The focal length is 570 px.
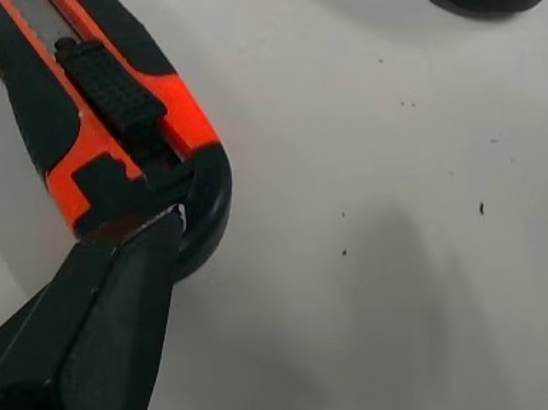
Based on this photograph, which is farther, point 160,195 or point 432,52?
point 432,52

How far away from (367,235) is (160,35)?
78mm

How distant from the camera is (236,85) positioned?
5.87 inches

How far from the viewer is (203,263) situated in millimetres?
122

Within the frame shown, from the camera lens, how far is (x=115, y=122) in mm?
122

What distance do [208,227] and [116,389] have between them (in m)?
0.046

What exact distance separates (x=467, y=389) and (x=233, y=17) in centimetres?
11.4

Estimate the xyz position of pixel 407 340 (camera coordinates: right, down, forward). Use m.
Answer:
(0.029, 0.030, 0.121)

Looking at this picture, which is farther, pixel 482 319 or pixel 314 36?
pixel 314 36

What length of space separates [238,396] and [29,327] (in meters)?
0.054

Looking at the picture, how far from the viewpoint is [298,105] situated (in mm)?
148

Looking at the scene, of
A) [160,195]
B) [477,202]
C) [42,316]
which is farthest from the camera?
[477,202]

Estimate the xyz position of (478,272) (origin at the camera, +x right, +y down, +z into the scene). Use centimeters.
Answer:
(4.9, 1.6, 13.1)

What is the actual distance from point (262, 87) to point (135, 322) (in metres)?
0.086

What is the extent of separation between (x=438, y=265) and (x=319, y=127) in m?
0.046

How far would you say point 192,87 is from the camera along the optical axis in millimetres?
147

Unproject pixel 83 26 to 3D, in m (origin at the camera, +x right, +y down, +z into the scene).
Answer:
(-0.045, -0.043, 0.137)

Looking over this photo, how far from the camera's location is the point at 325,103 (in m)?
0.150

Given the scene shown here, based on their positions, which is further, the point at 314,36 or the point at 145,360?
the point at 314,36

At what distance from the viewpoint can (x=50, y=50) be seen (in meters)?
0.133

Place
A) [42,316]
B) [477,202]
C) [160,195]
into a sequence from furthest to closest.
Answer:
[477,202] > [160,195] > [42,316]

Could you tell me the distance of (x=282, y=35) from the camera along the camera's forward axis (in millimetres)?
159

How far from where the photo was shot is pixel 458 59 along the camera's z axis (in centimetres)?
16.7
